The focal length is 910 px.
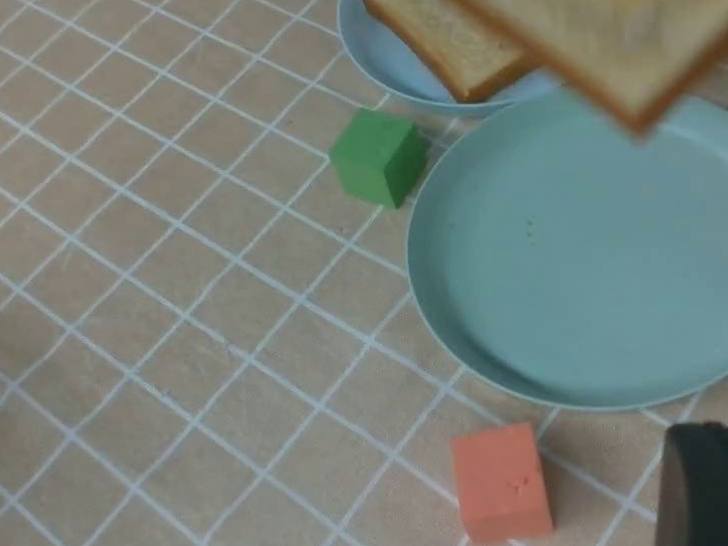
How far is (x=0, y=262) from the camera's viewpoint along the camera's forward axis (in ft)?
1.785

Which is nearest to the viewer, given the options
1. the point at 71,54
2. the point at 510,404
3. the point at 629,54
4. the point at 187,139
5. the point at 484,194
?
the point at 629,54

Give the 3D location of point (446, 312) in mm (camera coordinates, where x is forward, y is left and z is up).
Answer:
(445, -41, -19)

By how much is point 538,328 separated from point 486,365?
3.2 cm

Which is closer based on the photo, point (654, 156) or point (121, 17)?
point (654, 156)

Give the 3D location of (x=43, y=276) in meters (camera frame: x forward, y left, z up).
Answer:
(0.531, 0.179, -0.002)

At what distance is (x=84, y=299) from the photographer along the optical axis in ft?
1.685

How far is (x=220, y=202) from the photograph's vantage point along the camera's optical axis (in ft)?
1.731

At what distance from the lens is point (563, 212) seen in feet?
1.504

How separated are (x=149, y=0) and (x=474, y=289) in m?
0.343

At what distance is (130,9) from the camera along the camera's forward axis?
64.5cm

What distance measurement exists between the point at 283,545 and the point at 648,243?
0.221 metres

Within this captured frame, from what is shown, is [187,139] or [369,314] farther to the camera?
[187,139]

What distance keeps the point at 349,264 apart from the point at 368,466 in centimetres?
11.3

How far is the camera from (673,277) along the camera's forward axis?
16.63 inches

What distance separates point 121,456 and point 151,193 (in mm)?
164

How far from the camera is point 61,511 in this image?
0.445 m

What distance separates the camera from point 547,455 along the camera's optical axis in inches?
15.57

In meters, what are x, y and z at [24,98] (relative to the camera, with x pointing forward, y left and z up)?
(0.621, 0.222, 0.115)

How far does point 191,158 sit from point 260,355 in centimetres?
15.0

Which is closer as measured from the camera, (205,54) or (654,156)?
(654,156)

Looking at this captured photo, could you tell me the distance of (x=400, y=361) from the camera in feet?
1.441

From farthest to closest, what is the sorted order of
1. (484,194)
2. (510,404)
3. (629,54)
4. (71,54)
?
1. (71,54)
2. (484,194)
3. (510,404)
4. (629,54)
